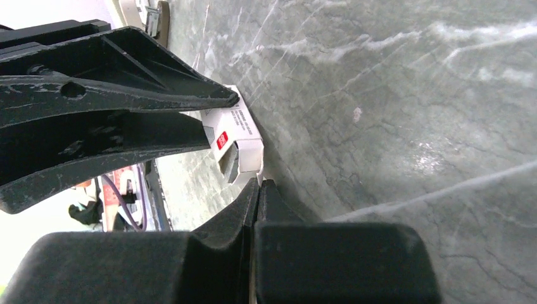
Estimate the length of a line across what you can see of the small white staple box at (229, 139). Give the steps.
Actual size: about 2.9 cm
Edge pixels: (210, 147), (257, 129)
Size in the image = sqrt((257 - 210)^2 + (147 - 129)^2) = 50 px
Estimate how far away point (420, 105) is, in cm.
8.0
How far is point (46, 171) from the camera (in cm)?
14.0
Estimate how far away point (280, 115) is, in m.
0.14
